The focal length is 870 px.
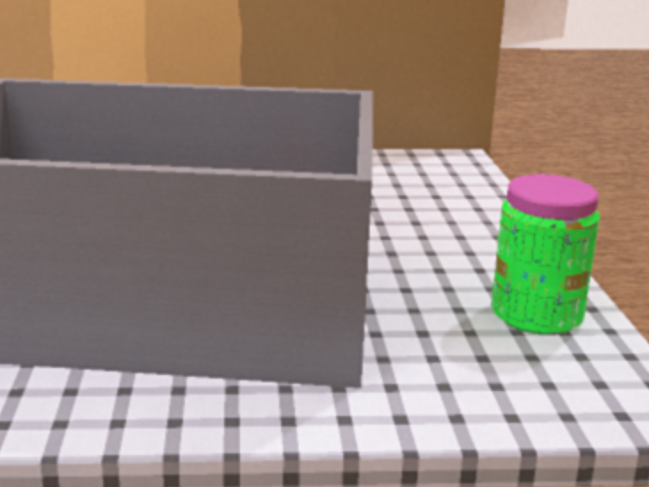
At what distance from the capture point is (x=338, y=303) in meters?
0.650

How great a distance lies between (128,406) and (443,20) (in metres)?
0.736

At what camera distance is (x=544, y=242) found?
2.381 feet

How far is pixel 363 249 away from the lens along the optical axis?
0.632 metres

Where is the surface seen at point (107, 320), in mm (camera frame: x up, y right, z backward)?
(-60, -168, -667)

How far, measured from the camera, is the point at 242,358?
0.674 metres

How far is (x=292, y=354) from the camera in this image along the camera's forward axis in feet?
2.199

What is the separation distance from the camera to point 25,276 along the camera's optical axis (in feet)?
2.150

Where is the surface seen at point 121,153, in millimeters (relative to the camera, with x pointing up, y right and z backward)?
(92, -207, -875)

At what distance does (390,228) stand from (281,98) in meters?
0.212

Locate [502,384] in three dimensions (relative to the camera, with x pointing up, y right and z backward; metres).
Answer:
(-0.109, 0.137, -0.692)

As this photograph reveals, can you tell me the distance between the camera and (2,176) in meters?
0.623

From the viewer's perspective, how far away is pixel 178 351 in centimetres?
67.5

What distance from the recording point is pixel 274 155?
868mm
